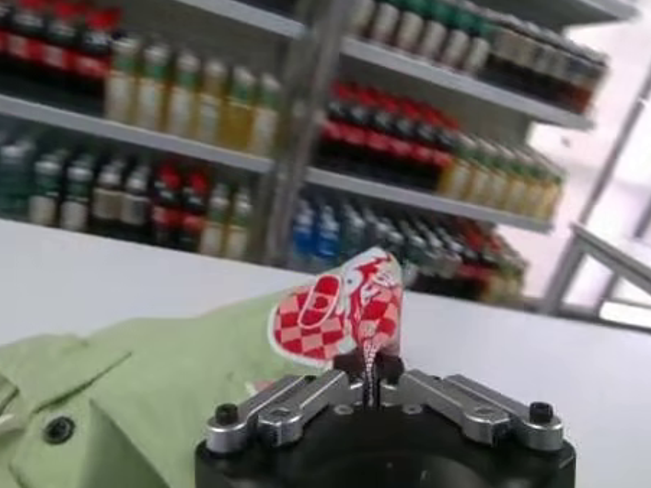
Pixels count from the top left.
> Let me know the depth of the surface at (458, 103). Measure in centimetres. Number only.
169
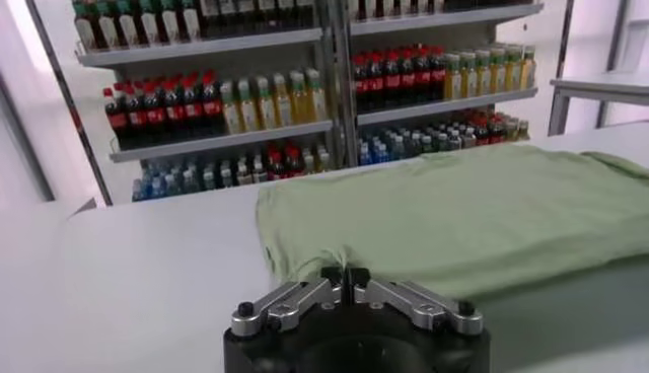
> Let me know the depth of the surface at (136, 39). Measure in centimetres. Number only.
122
